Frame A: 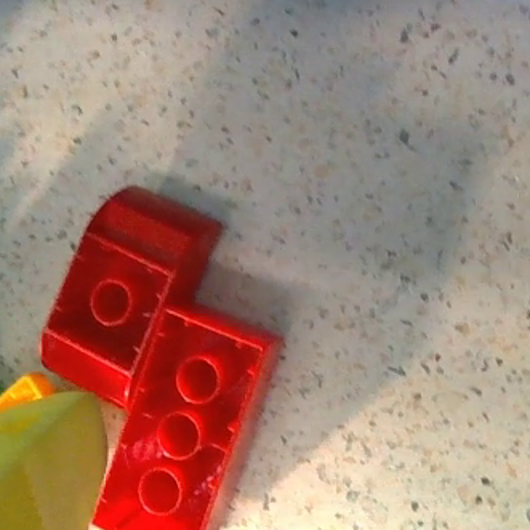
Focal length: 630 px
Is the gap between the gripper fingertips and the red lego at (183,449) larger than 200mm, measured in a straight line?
No
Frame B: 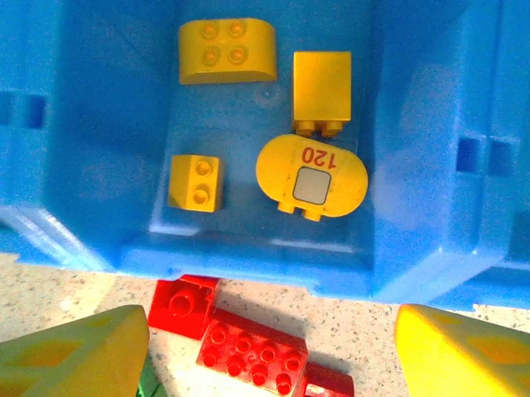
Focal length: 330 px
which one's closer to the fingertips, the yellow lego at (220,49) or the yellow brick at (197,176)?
The yellow brick
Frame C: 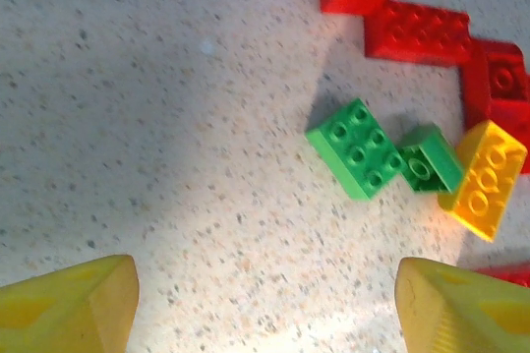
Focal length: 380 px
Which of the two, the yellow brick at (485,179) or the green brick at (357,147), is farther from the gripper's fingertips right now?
The yellow brick
